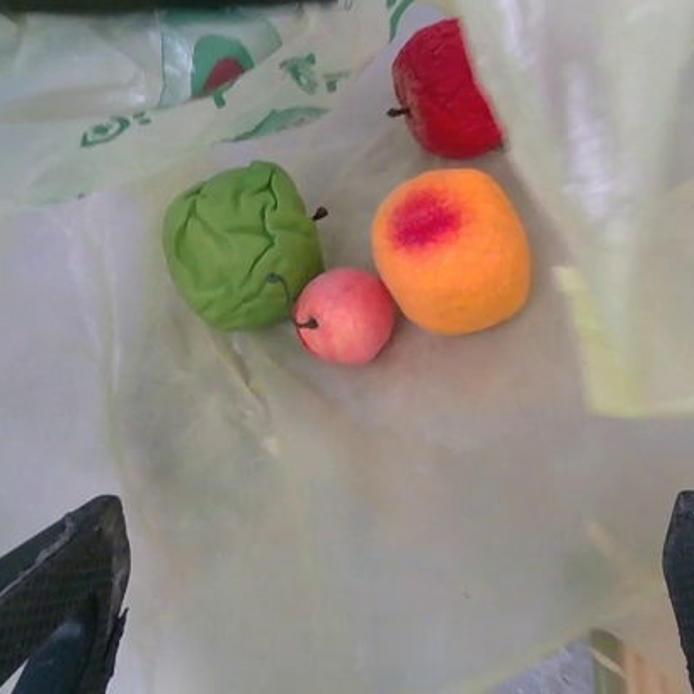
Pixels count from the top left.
Q: Suppose the gripper grabbed at its current spot and missed the crinkled green fruit @ 238,227; from the camera's view, was the crinkled green fruit @ 238,227 to the right or left of the miss?
1: right
2: left
A: 2: left
Q: Sweeping the crinkled green fruit @ 238,227 closer to the big orange-yellow fruit @ 448,235: fingers go on which side of the crinkled green fruit @ 238,227, left or right, in the camera view?
1: left
2: right
A: 1: left
Q: In standard image coordinates, where y grows downward, which of the big orange-yellow fruit @ 448,235 or the red fruit @ 448,114 has the smaller y value?
1: the red fruit
2: the big orange-yellow fruit
A: 1: the red fruit
